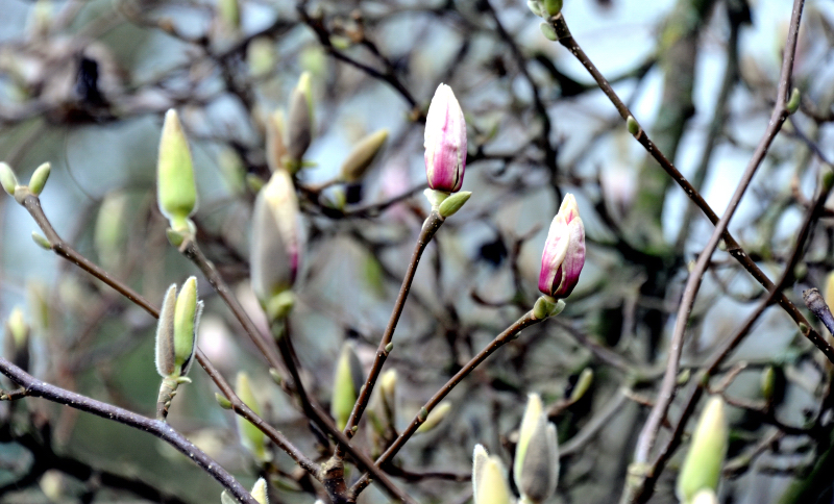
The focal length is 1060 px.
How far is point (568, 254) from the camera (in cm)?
39.2
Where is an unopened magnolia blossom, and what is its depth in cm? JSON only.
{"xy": [445, 142], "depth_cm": 40.2}
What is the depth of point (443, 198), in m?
0.41
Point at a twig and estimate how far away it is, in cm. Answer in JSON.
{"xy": [393, 320], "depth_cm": 39.3}
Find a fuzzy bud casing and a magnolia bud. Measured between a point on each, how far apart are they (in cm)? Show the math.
Fuzzy bud casing: pixel (175, 174), depth ~ 42.8 cm
Magnolia bud: pixel (274, 240), depth ~ 35.2 cm
Difference in the image plane ~ 5.7 cm
Depth difference = 42.8 - 35.2 = 7.6 cm
Total distance = sqrt(difference in the image plane**2 + depth difference**2) = sqrt(5.7**2 + 7.6**2) = 9.5 cm
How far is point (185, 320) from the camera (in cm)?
40.6
